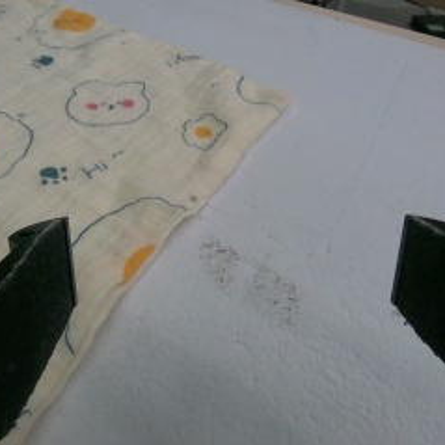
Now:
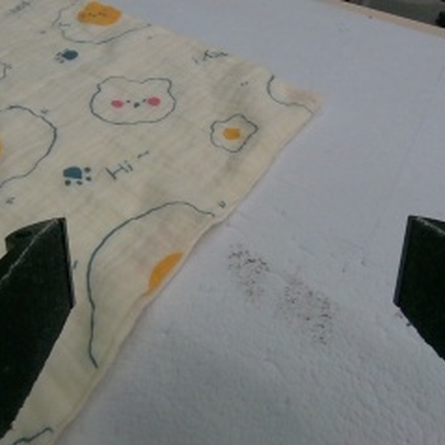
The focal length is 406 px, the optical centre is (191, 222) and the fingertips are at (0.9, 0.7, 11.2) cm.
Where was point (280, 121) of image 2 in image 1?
[249, 119]
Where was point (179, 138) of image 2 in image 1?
[152, 138]
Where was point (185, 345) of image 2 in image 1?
[158, 331]
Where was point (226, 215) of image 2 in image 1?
[197, 208]
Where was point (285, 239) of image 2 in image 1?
[254, 229]
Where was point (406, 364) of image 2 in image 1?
[367, 340]
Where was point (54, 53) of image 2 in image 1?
[31, 58]
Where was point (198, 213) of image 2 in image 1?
[170, 207]
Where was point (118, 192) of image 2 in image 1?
[93, 190]
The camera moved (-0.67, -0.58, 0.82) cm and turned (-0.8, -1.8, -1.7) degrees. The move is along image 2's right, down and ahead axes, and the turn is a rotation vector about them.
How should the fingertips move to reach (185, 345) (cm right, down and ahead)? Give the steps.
Same point in image 1: (158, 331)
Lens distortion: small
Corrected for the turn = (158, 331) rotated by (0.8, 1.8, 1.7) degrees = (168, 324)
Disparity in y = 324 - 345 = -21 px
Pixels from centre = 324 - 222 = 102 px
Depth = (focal length · move down - pixels from centre · move ahead) / disparity = (406 · (-0.58) - 102 · 0.82) / (-21) = (-235.48 - 83.64) / (-21) = -319.12 / (-21) = 15.2 cm
Right of the camera = (x - centre x) · depth / focal length = (185 - 191) · 15.2 / 406 = -0.2 cm
Down from the camera = (y - centre y) · depth / focal length = (345 - 222) · 15.2 / 406 = 4.6 cm
From the fingertips = (right, down, depth) - fingertips = (-0.2, 4.6, 15.2) - (0.9, 0.7, 11.2) = (-1.1, 3.9, 4.0) cm
Would closing now pinch that exact spot? no
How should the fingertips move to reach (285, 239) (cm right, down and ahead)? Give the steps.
Same point in image 1: (254, 229)
Lens distortion: small
Corrected for the turn = (254, 229) rotated by (0.8, 1.8, 1.7) degrees = (267, 225)
Disparity in x = 267 - 285 = -18 px
Pixels from centre = 267 - 191 = 76 px
Depth = (focal length · move right - pixels from centre · move ahead) / disparity = (406 · (-0.67) - 76 · 0.82) / (-18) = (-272.02 - 62.32) / (-18) = -334.34 / (-18) = 18.6 cm
Right of the camera = (x - centre x) · depth / focal length = (285 - 191) · 18.6 / 406 = 4.3 cm
Down from the camera = (y - centre y) · depth / focal length = (239 - 222) · 18.6 / 406 = 0.8 cm
From the fingertips = (right, down, depth) - fingertips = (4.3, 0.8, 18.6) - (0.9, 0.7, 11.2) = (3.4, 0.1, 7.4) cm
Would closing now pinch that exact spot? no
